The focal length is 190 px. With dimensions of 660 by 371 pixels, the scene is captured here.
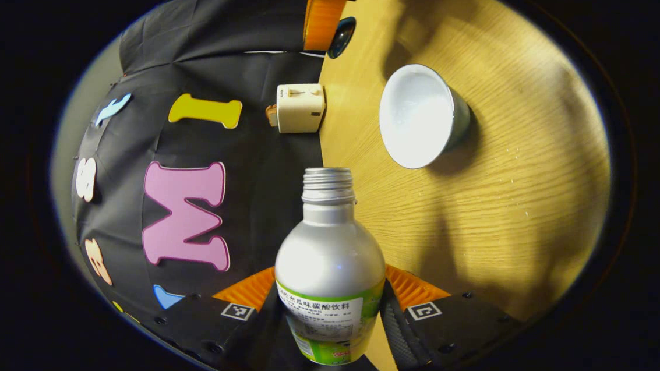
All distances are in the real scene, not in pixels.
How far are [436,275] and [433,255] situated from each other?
2.0 centimetres

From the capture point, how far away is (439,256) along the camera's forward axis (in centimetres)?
11.7

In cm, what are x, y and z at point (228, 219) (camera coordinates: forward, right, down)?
(38.1, -23.5, 9.3)

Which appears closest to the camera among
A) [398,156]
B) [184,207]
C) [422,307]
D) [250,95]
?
[422,307]

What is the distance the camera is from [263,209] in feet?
1.43

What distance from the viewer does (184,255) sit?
11.54 inches

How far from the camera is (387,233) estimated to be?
8.07 inches

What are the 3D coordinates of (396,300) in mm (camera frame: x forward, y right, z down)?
(79, 36, 72)

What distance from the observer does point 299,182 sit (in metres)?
0.51

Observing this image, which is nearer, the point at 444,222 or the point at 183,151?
the point at 444,222

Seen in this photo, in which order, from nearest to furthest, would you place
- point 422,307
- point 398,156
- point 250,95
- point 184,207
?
point 422,307
point 398,156
point 184,207
point 250,95

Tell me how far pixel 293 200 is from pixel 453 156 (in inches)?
16.86

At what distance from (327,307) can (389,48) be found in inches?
9.63

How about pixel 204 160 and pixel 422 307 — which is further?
pixel 204 160

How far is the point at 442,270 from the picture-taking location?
111 millimetres

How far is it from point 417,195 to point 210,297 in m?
0.17

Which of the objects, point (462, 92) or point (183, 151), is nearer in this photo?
point (462, 92)

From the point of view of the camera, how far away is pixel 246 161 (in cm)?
46.3

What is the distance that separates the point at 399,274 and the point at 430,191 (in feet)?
0.24

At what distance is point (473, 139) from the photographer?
8.0cm

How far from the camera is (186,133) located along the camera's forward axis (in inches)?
15.83

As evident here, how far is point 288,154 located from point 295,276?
49.6 cm

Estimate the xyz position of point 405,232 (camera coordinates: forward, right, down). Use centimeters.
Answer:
(16.8, 7.4, 5.3)
